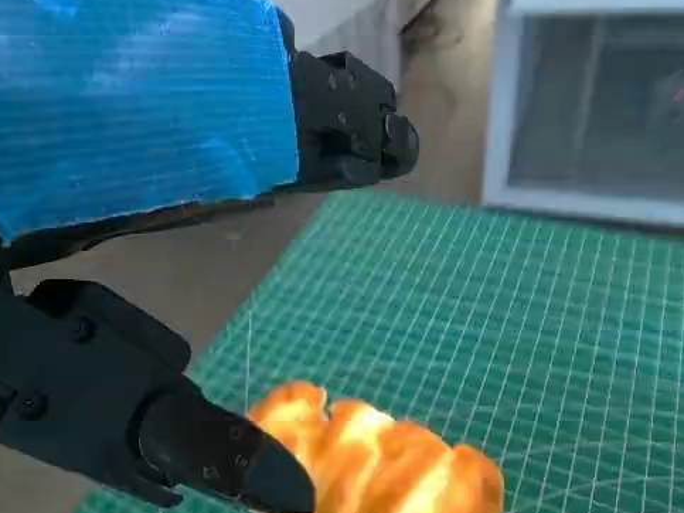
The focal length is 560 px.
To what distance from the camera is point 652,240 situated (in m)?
0.355

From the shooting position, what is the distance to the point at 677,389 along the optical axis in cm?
27.5

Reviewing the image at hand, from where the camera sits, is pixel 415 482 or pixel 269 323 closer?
pixel 415 482

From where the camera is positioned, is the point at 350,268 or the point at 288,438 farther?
the point at 350,268

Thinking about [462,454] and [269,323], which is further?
[269,323]

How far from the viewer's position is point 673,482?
23.9cm

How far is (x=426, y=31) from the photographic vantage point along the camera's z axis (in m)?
2.370

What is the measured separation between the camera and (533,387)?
0.928ft

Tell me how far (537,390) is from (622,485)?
5.6 centimetres

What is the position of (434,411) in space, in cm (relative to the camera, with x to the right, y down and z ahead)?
(4.6, 7.8, 27.7)

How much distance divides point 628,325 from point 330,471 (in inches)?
7.53

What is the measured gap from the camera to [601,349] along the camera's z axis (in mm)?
297

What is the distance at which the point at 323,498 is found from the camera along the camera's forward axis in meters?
0.206

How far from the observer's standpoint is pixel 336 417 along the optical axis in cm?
23.1

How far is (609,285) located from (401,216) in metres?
0.142

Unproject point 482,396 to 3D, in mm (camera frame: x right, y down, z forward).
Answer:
(71, 71, 282)

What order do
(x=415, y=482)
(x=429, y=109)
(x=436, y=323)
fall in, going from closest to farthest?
1. (x=415, y=482)
2. (x=436, y=323)
3. (x=429, y=109)

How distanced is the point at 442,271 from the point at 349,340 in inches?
3.14

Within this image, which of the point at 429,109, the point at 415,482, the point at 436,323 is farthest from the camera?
the point at 429,109

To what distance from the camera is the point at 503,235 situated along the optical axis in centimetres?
37.6

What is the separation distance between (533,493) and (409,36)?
2.351m

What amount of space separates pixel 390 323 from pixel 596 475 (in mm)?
130

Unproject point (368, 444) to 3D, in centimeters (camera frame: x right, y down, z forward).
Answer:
(1.1, 7.5, 22.0)
